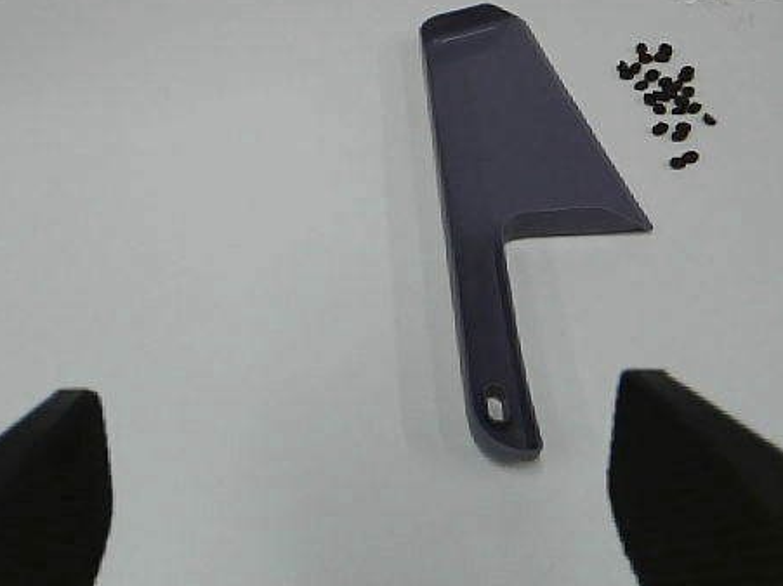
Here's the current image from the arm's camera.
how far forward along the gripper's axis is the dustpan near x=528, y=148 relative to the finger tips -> It's 0.371 m.
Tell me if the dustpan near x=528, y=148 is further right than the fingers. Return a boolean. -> true
